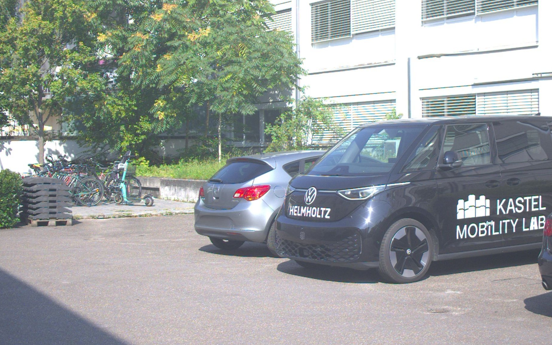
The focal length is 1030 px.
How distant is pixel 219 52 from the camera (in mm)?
28286

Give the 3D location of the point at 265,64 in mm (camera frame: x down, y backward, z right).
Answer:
(-2882, -27631, -278)

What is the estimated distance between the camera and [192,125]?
3586 cm

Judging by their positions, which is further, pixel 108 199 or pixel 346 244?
pixel 108 199

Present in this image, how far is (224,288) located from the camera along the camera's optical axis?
11.3 metres

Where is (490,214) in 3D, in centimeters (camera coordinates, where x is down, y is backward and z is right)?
(49, -1216, 253)

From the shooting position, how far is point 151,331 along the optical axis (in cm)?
877

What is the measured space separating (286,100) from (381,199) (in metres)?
21.6

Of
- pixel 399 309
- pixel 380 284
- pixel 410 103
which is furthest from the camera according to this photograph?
pixel 410 103

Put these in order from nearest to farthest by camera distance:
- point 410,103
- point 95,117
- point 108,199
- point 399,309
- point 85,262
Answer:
point 399,309
point 85,262
point 108,199
point 410,103
point 95,117

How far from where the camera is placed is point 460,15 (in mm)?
25632

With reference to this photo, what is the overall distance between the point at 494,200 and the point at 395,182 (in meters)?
1.49

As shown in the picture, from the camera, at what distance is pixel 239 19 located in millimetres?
29205

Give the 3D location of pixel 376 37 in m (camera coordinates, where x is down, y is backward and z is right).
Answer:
(-3.77, -28.94, 2.82)

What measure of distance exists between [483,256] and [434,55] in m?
15.1

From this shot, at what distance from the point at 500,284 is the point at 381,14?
1780cm

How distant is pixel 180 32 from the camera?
2887 centimetres

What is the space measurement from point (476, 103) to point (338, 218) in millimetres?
17631

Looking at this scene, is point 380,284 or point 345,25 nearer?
point 380,284

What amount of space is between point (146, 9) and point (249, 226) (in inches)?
717

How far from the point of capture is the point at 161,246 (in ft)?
53.7

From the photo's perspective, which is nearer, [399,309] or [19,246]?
[399,309]

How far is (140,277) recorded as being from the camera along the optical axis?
12.4 m
